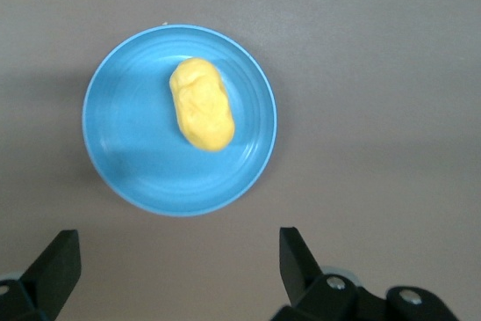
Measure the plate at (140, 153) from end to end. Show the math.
Actual size ≈ 19.9 cm
Opposite edges: (82, 120), (276, 120)
Apparent size = 276 - 82 = 194 px
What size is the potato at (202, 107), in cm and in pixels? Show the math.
Actual size ≈ 8.9 cm
Opposite edges: (190, 58), (213, 150)
Apparent size = √((213 - 190)² + (150 - 58)²) = 95 px
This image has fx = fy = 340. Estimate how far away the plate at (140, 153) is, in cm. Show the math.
Distance = focal length × actual size / apparent size = 340 × 19.9 / 194 = 34.9 cm
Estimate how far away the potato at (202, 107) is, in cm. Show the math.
Distance = focal length × actual size / apparent size = 340 × 8.9 / 95 = 31.9 cm
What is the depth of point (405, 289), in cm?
10.0
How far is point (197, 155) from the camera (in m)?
0.367
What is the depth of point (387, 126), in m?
0.369
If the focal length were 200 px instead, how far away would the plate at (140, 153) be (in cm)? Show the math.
Distance = focal length × actual size / apparent size = 200 × 19.9 / 194 = 20.5 cm
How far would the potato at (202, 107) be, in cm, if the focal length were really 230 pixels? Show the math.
Distance = focal length × actual size / apparent size = 230 × 8.9 / 95 = 21.5 cm
